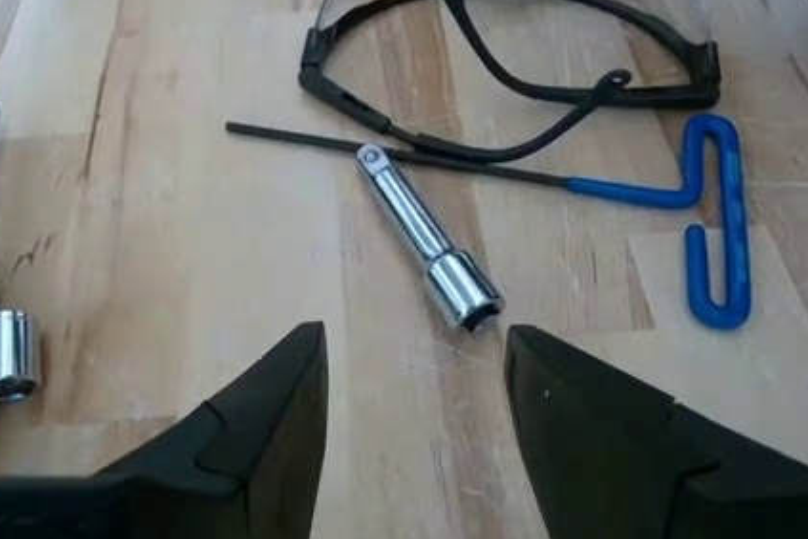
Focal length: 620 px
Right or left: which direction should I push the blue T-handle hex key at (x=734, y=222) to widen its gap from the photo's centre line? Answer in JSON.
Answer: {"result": "right"}
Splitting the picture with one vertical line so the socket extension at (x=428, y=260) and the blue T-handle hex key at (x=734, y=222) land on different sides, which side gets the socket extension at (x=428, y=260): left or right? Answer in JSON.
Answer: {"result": "left"}
